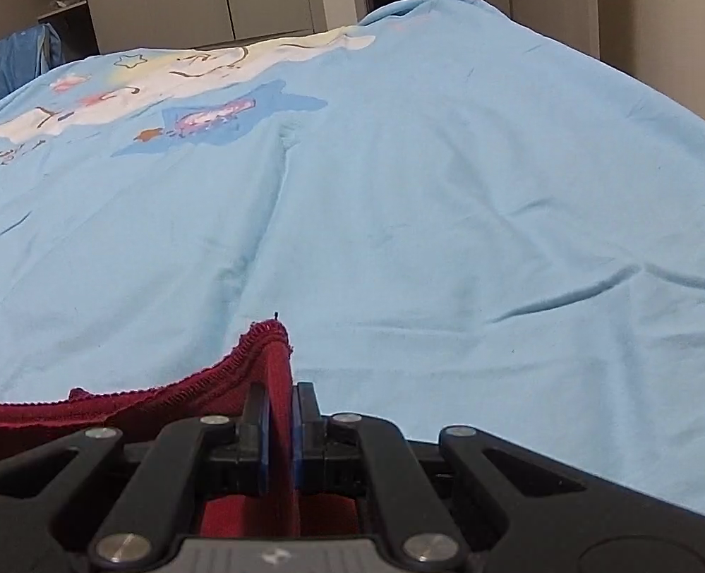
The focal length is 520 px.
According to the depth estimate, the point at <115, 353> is 26.6 centimetres from the camera.
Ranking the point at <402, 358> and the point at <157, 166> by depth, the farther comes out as the point at <157, 166>.
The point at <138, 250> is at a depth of 36.2 centimetres.
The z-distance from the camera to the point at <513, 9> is 242.0 centimetres.
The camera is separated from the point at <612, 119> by 42.6 centimetres.
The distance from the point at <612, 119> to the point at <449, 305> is 29.7 centimetres.
